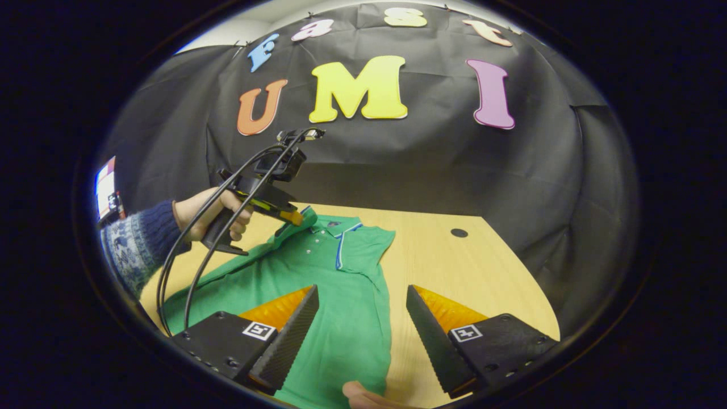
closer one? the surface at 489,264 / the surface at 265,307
The closer one is the surface at 265,307.
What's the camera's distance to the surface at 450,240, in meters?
I'd estimate 0.456 meters.
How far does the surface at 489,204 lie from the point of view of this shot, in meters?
0.552 meters from the camera.
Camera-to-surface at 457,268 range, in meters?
Around 0.345 meters.
